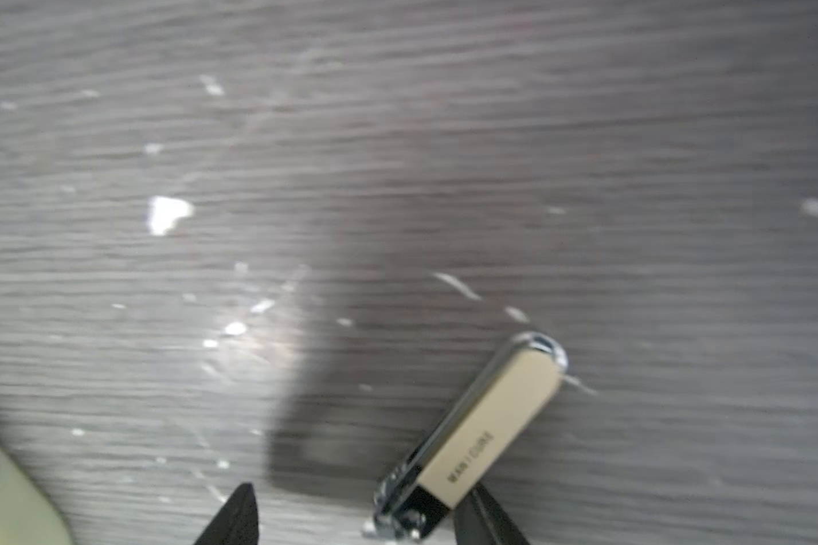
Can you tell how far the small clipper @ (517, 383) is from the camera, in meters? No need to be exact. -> Somewhere near 0.08m.
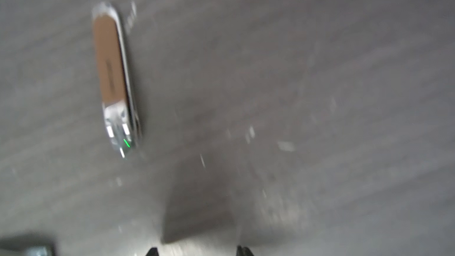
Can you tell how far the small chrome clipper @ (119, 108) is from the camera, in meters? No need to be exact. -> Somewhere near 0.09m.
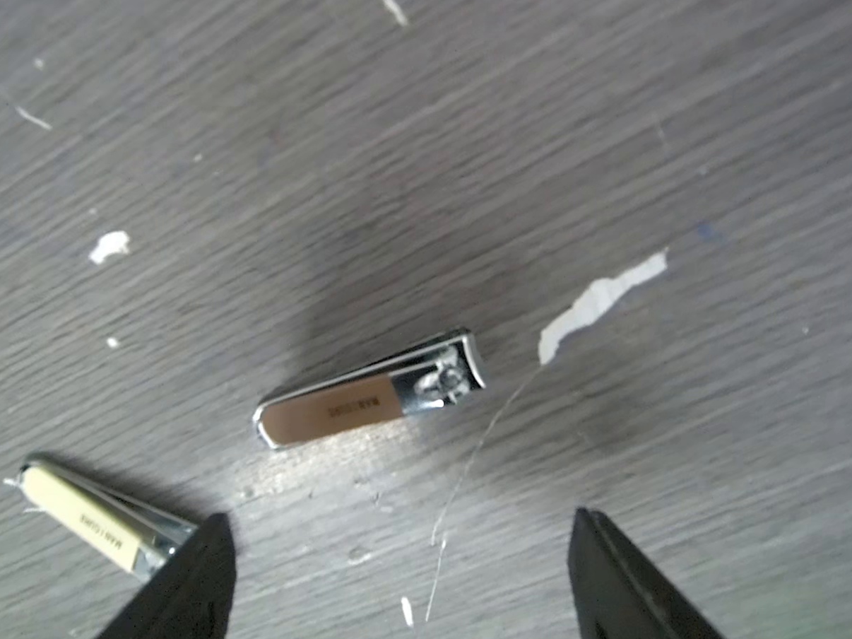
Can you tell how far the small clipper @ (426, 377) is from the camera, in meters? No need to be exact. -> Somewhere near 0.10m.
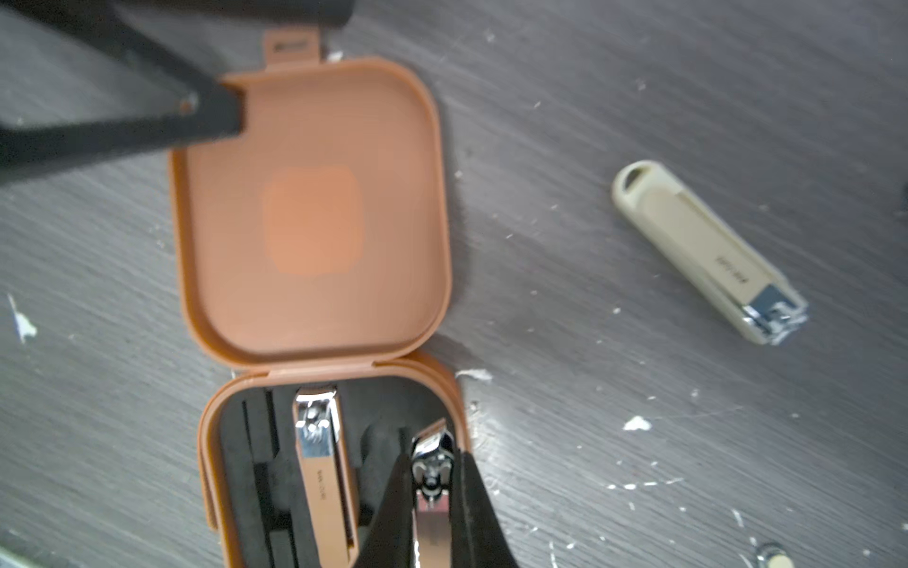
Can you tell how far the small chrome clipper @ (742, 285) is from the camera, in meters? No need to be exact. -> Somewhere near 0.12m.
